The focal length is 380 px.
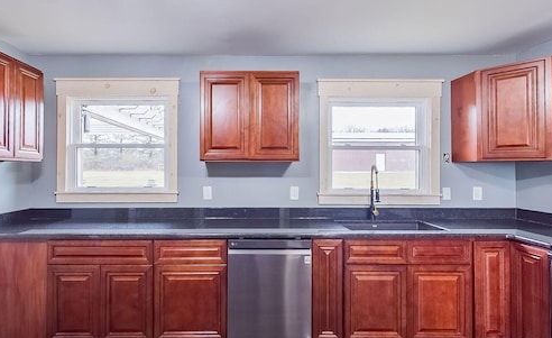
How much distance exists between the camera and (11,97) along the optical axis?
2.51 m

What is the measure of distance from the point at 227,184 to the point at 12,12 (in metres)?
2.02

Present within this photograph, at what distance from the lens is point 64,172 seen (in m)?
3.19

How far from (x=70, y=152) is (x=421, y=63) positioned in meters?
3.25

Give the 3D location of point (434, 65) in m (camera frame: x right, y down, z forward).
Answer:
(1.42, -0.93, 3.51)

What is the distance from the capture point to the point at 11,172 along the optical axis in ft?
9.80

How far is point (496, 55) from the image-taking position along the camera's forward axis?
11.6ft

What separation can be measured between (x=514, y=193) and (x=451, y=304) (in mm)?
1364

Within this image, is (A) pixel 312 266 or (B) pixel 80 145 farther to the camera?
(B) pixel 80 145

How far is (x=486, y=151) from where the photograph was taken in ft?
10.1

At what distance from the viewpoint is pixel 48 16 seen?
2377 mm

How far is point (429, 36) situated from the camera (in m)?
2.98

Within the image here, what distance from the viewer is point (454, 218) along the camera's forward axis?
138 inches

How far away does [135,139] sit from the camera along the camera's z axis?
331 cm

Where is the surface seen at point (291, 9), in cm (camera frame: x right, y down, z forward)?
(9, -102, 240)

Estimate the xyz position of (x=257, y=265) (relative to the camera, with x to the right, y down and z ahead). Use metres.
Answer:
(-0.14, 0.69, 2.68)

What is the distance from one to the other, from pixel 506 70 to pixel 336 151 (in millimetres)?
1410

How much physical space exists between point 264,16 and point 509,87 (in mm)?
1928

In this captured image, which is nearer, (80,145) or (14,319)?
(14,319)

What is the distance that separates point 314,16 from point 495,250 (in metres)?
2.08

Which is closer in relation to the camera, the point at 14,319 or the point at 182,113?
the point at 14,319
